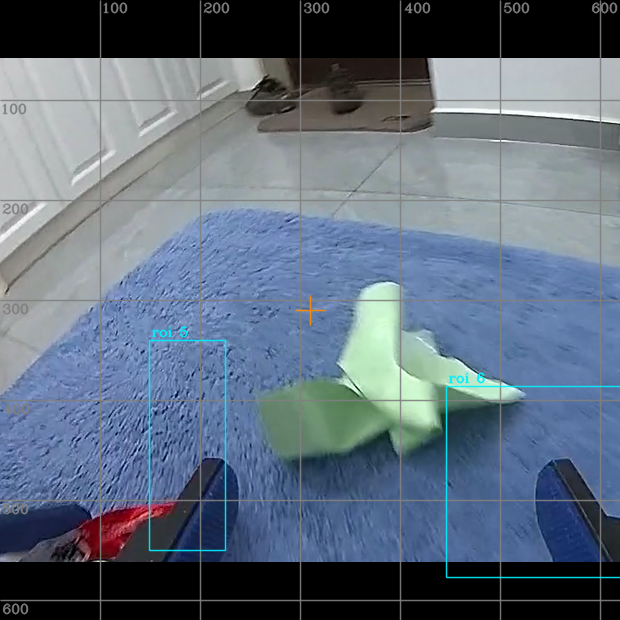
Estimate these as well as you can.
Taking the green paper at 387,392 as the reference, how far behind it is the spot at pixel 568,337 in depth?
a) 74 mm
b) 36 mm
b) 36 mm
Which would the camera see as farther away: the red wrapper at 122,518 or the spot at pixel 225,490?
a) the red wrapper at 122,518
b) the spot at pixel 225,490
a) the red wrapper at 122,518
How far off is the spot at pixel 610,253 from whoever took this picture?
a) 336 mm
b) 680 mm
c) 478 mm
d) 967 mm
d) 967 mm
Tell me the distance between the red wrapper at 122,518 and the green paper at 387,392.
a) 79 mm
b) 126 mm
b) 126 mm
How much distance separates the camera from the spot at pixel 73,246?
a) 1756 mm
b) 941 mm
a) 1756 mm
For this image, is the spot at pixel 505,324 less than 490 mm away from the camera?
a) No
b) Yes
b) Yes
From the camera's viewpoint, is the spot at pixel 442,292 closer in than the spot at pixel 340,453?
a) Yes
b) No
b) No
